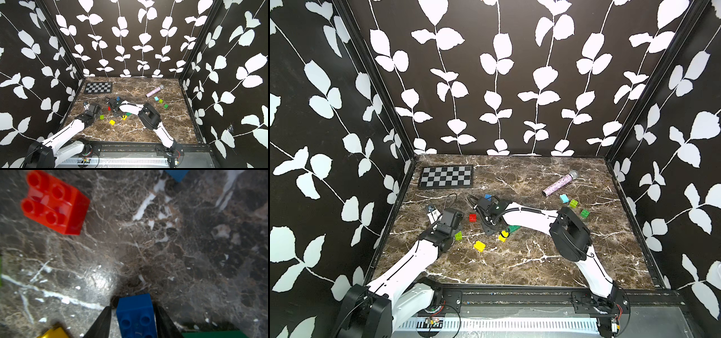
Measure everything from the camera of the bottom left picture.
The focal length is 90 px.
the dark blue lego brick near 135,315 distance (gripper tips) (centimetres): 1.7
